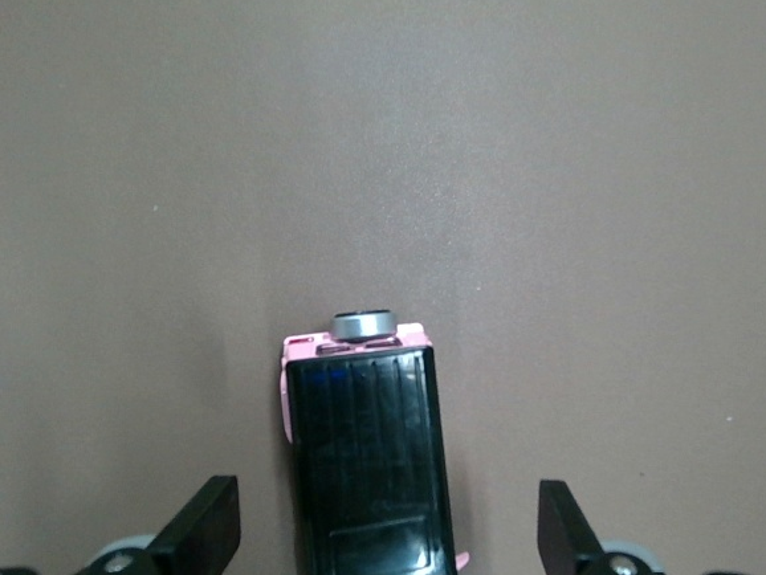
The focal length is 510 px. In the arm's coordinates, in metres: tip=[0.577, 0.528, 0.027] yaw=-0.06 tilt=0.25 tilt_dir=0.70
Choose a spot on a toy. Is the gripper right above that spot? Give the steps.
Toy: pixel (369, 476)
Going straight down, the gripper lands at: (393, 490)
Error right in the picture ≈ -0.008 m
Error up in the picture ≈ 0.007 m
Picture right, in the arm's axes = (cos(yaw), sin(yaw)) = (cos(-0.06), sin(-0.06)) = (0.998, -0.060)
Picture up, in the arm's axes = (-sin(yaw), cos(yaw)) = (0.060, 0.998)
Move = error right * picture right + error up * picture up = -0.008 * (0.998, -0.060) + 0.007 * (0.060, 0.998) = (-0.008, 0.007) m
New position = tip + move = (0.577, 0.528) + (-0.008, 0.007) = (0.569, 0.535) m
Distance to move = sqrt((-0.008)^2 + 0.007^2) = 0.011 m
Lined up (within 0.02 m)? 0.011 < 0.02, so yes
